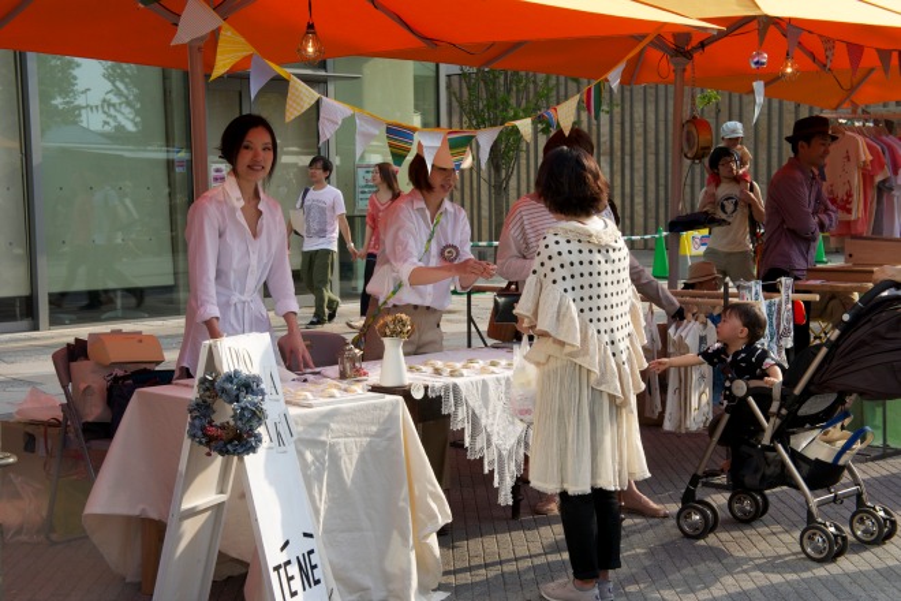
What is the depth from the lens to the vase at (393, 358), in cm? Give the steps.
Edge pixels: (393, 336), (393, 387)
Physical size across the line of sight ≈ 20.3 cm
Size in the image = 387 − 336 = 51 px
Focal length ≈ 1260 px
Depth = focal length × physical size / size in the image = 1260 × 20.3 / 51 = 501.5 cm
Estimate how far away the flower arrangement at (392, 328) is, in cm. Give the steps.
Edge pixels: (376, 326), (413, 326)
Physical size across the line of sight ≈ 15.1 cm
Size in the image = 413 − 376 = 37 px
Depth = focal length × physical size / size in the image = 1260 × 15.1 / 37 = 514.2 cm
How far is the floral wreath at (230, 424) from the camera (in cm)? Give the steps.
Edge pixels: (234, 369), (234, 456)
Physical size across the line of sight ≈ 29.3 cm
Size in the image = 456 − 369 = 87 px
Depth = focal length × physical size / size in the image = 1260 × 29.3 / 87 = 424.3 cm
